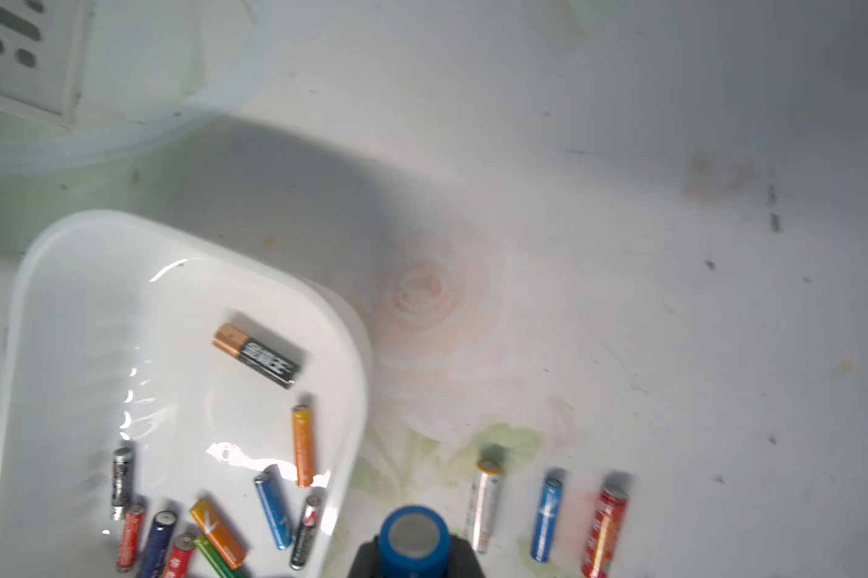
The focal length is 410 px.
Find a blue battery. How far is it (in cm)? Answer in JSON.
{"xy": [552, 488], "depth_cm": 22.6}
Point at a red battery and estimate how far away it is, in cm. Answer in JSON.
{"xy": [613, 498], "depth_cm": 22.0}
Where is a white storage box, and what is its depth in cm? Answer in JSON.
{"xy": [127, 292], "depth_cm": 23.3}
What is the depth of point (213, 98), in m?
0.228
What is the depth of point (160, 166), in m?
0.238
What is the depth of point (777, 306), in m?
0.205
